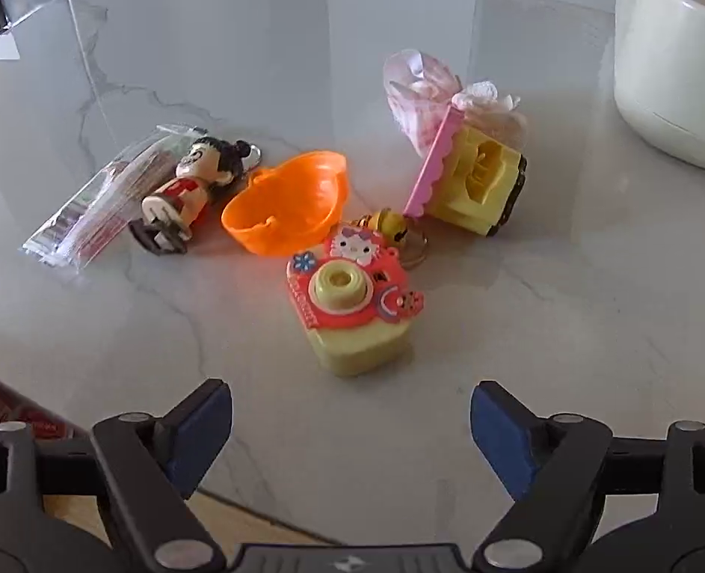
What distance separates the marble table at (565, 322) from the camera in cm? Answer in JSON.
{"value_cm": 24.8}
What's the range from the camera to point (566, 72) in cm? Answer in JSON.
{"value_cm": 38.6}
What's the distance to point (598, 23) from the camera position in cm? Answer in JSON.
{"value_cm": 44.9}
